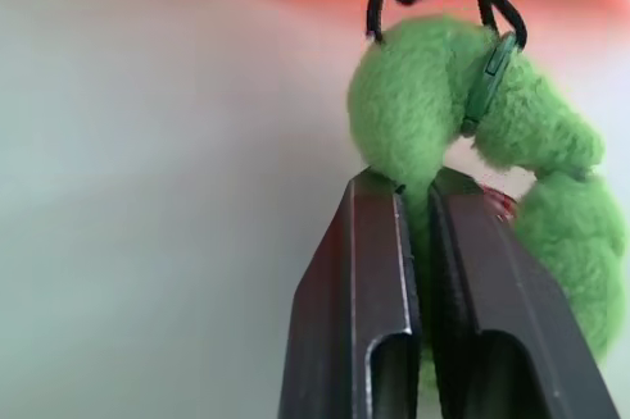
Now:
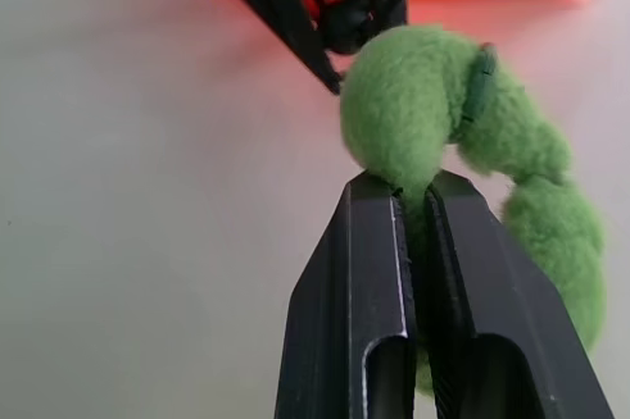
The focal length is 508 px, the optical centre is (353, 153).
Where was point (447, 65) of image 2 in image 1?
moved
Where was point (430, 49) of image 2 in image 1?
moved
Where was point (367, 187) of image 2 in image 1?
on the gripper
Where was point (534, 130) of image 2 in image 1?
moved
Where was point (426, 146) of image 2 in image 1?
moved
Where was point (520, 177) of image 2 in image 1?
on the gripper
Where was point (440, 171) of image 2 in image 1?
on the gripper
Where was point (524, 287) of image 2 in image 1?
on the gripper
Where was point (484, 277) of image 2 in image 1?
on the gripper
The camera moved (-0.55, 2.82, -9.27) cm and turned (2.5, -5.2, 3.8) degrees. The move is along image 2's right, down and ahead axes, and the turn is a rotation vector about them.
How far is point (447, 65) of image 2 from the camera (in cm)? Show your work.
In image 1: it moved, so can't triangulate
Estimated depth ≈ 9.7 cm
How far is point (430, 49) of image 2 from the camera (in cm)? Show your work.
In image 1: it moved, so can't triangulate
Estimated depth ≈ 9.7 cm
